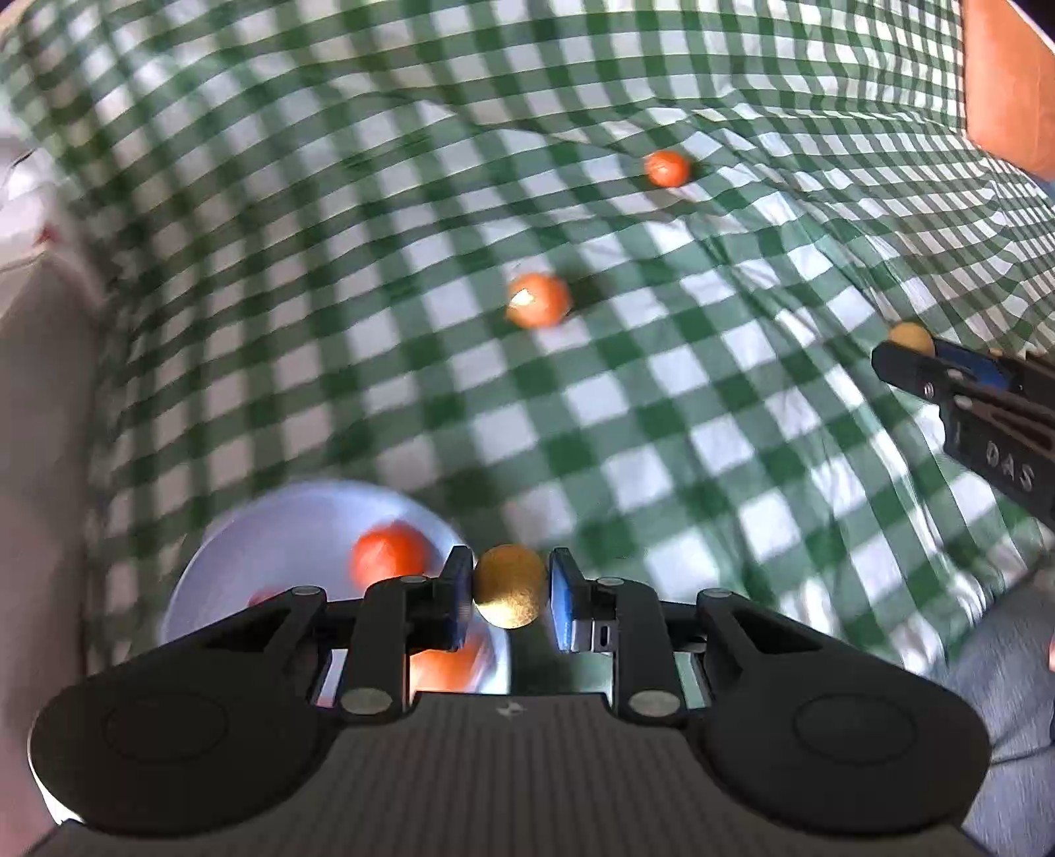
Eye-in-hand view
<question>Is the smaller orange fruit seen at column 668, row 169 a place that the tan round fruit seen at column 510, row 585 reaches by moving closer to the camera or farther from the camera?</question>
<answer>farther</answer>
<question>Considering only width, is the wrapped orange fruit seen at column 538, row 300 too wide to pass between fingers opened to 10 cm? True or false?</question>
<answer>False</answer>
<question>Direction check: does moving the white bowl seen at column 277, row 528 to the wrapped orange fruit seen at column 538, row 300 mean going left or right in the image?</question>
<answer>right</answer>
